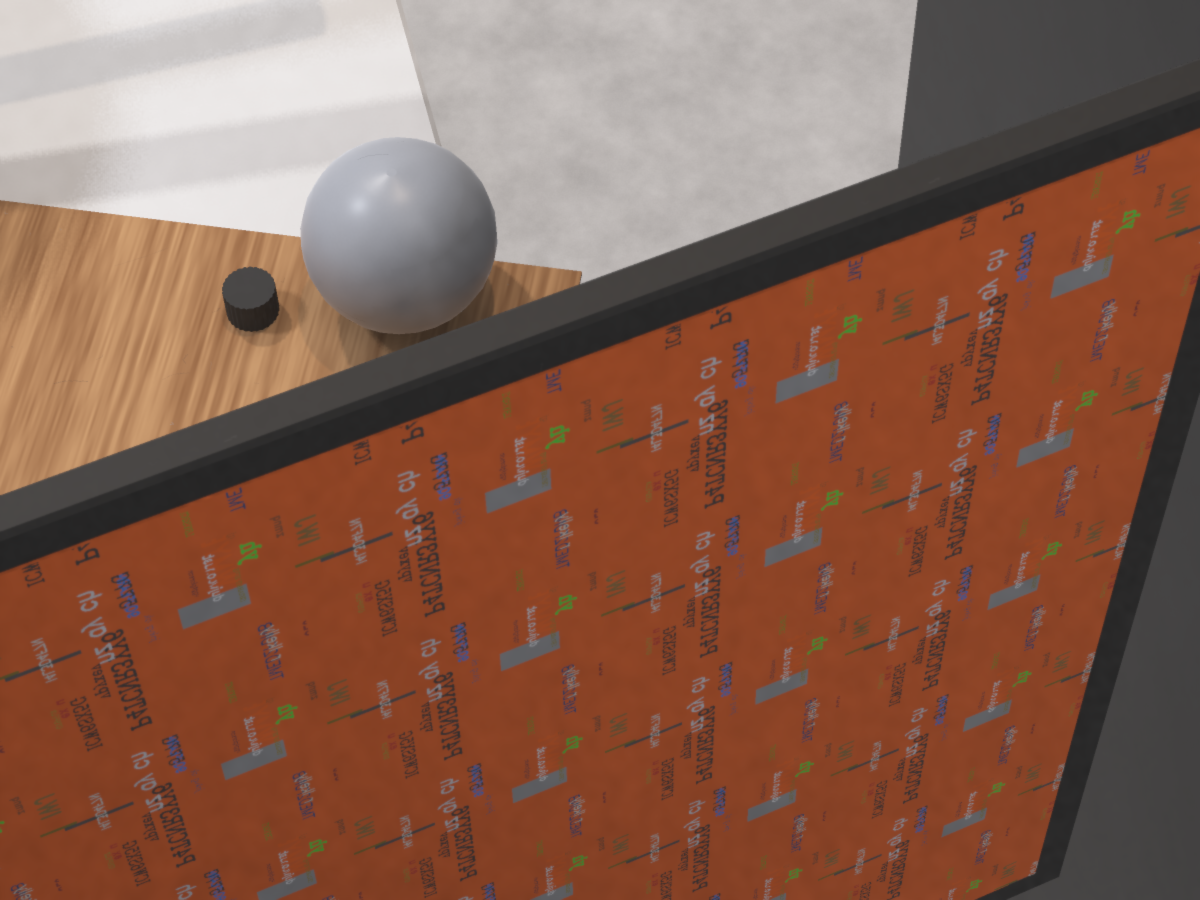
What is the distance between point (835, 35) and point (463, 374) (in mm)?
1879

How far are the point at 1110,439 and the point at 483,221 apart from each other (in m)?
0.389

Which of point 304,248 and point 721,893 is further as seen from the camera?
point 304,248

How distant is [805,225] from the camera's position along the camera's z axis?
1.452 ft

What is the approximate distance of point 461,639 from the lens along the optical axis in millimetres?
493

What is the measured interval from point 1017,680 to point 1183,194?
0.543ft

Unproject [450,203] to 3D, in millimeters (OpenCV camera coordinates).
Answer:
(-48, -80, 886)

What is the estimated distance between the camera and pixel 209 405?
914 millimetres

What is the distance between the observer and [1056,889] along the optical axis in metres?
1.458

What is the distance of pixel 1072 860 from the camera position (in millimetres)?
1414

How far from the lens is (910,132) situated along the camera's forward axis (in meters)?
1.427

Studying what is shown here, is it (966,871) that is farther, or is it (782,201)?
(782,201)

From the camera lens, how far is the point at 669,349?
448 millimetres

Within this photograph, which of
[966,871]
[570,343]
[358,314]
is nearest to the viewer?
[570,343]

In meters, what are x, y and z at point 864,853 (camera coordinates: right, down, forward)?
(0.063, 0.097, 0.655)

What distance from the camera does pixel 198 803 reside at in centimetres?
49.9
